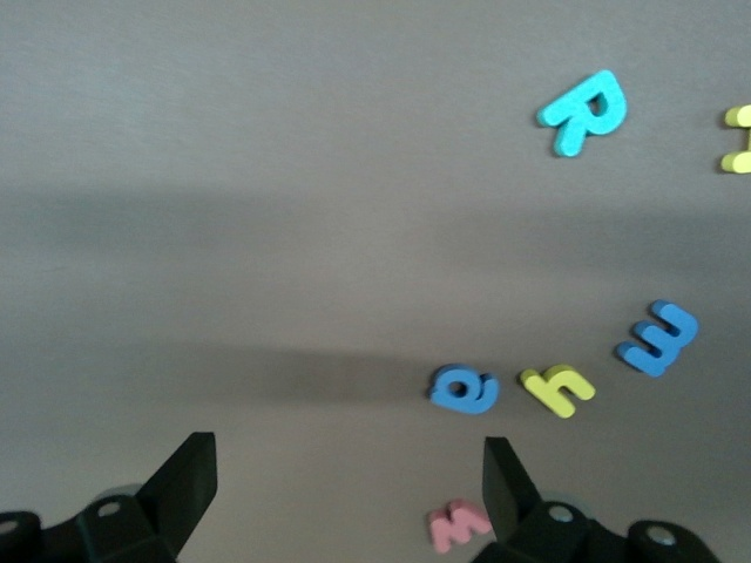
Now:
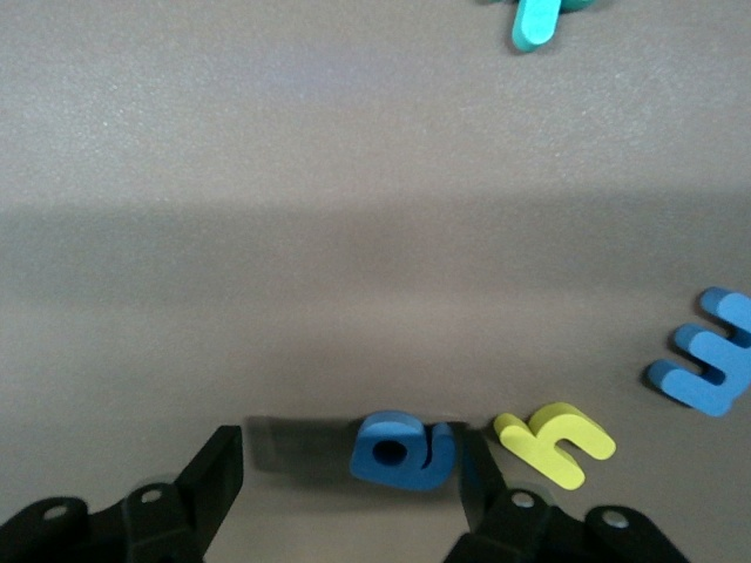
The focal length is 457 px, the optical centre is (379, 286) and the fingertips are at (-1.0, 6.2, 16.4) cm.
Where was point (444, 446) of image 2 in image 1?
[491, 386]
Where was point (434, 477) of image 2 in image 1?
[484, 405]
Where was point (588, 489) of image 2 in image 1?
[576, 418]
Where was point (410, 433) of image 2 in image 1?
[470, 378]
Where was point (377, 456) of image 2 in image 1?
[449, 391]
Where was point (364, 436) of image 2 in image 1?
[441, 380]
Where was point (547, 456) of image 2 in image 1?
[552, 396]
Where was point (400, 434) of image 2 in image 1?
[464, 379]
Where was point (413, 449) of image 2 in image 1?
[472, 388]
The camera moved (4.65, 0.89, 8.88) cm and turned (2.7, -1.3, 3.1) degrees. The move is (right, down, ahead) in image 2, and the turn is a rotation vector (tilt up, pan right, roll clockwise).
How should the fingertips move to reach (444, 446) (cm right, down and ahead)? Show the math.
Same point in image 1: (491, 386)
Lens distortion: small
Without the rotation = (491, 386) rotated by (-2.7, 1.3, -3.1) degrees = (509, 403)
Shift in x = 509 - 444 = 65 px
Pixels from centre = 509 - 379 = 130 px
Depth = (focal length * move right - pixels from centre * move ahead) / shift = (457 * 4.65 - 130 * 8.88) / 65 = (2125.05 - 1154.4) / 65 = 970.65 / 65 = 14.9 cm
Right of the camera = (x - centre x) * depth / focal length = (444 - 379) * 14.9 / 457 = 2.1 cm
Down from the camera = (y - centre y) * depth / focal length = (446 - 286) * 14.9 / 457 = 5.2 cm
From the fingertips = (right, down, depth) - fingertips = (2.1, 5.2, 14.9) - (-1.0, 6.2, 16.4) = (3.1, -1.0, -1.5) cm
Is that point where the fingertips would close? maybe
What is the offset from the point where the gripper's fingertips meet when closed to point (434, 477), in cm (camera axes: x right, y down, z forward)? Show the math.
Same point in image 1: (484, 405)
Lens distortion: small
Without the rotation = (484, 405) rotated by (-2.7, 1.3, -3.1) degrees = (503, 423)
Shift in x = 503 - 434 = 69 px
Pixels from centre = 503 - 379 = 124 px
Depth = (focal length * move right - pixels from centre * move ahead) / shift = (457 * 4.65 - 124 * 8.88) / 69 = (2125.05 - 1101.12) / 69 = 1023.93 / 69 = 14.8 cm
Right of the camera = (x - centre x) * depth / focal length = (434 - 379) * 14.8 / 457 = 1.8 cm
Down from the camera = (y - centre y) * depth / focal length = (477 - 286) * 14.8 / 457 = 6.2 cm
From the fingertips = (right, down, depth) - fingertips = (1.8, 6.2, 14.8) - (-1.0, 6.2, 16.4) = (2.8, 0.0, -1.6) cm
Is that point where the fingertips would close? maybe
